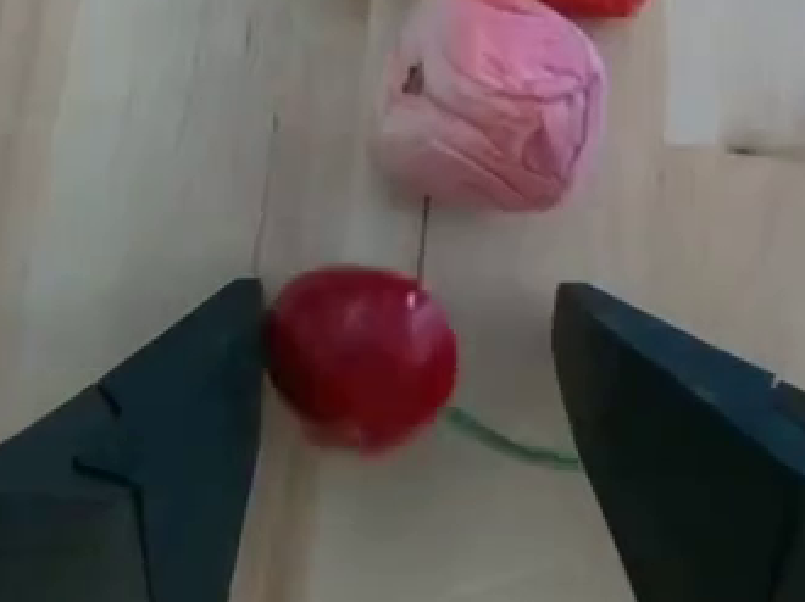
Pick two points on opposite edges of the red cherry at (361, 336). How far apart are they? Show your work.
Actual size ≈ 2.2 cm
Opposite edges: (361, 269), (361, 449)
Size in the image = 449 − 269 = 180 px
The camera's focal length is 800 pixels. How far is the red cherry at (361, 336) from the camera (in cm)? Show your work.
Depth = focal length × actual size / size in the image = 800 × 2.2 / 180 = 9.8 cm
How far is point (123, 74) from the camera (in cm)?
11.9
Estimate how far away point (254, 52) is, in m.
0.120
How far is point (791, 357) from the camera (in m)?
0.118
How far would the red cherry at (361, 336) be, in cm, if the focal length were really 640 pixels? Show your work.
Depth = focal length × actual size / size in the image = 640 × 2.2 / 180 = 7.8 cm
